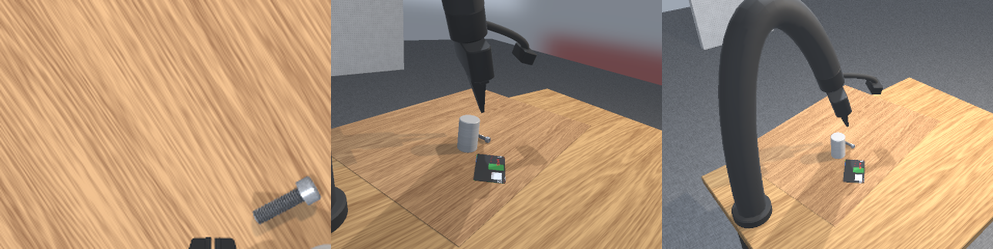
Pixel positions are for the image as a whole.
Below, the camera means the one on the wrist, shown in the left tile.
Estimate the camera's range to the bolt @ [289, 200].
Answer:
The distance between the lens and the bolt @ [289, 200] is 159 mm.
Point [0, 68] is how far from the camera?
Answer:
The scene depth at point [0, 68] is 207 mm.
If I'm looking through this camera, how far away is point [266, 233]?
Answer:
Measured from the camera, point [266, 233] is 174 mm away.
Which object, point [13, 52] or point [268, 240], has more distance to the camera?
Answer:
Comparing how far point [13, 52] and point [268, 240] are from the camera, the farther is point [13, 52].
